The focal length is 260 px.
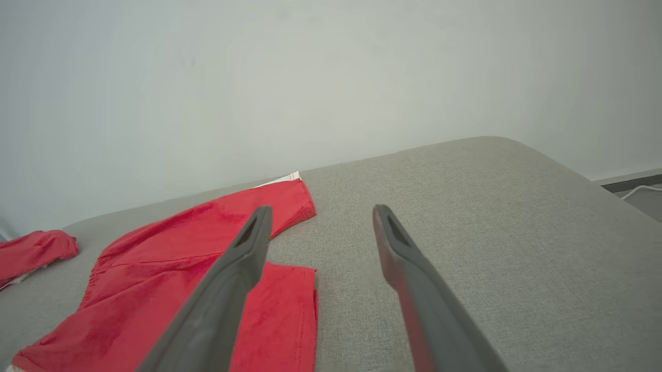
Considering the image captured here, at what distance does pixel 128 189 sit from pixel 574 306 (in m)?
0.931

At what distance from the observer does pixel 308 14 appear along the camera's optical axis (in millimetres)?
510

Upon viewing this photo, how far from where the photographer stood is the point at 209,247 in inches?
12.58

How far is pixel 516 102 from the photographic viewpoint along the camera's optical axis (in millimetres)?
595

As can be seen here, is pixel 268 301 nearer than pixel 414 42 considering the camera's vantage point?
Yes

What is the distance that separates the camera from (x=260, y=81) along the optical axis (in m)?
0.572

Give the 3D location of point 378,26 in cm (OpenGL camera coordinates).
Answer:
(10.1, 32.8, -52.1)

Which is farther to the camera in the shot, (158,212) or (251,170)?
(251,170)

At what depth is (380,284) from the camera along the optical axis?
0.814 ft

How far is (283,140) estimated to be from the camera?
639 mm

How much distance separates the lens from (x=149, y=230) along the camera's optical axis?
34.3cm

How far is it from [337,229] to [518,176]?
0.270 metres

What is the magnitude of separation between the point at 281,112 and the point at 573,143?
2.510 ft

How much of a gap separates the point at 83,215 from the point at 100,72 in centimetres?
46.7

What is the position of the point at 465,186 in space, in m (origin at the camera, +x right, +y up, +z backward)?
(0.190, -0.003, -0.354)

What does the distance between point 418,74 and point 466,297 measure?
494 millimetres

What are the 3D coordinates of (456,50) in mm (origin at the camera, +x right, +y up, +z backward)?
(275, 290, -543)

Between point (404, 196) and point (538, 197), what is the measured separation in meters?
0.163

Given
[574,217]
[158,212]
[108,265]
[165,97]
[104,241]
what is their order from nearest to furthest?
[574,217] → [108,265] → [104,241] → [158,212] → [165,97]

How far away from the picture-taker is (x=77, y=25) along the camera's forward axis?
0.510 meters

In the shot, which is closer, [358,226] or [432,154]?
[358,226]

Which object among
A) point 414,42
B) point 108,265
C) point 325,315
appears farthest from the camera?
point 414,42

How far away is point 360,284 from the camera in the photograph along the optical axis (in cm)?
25.3
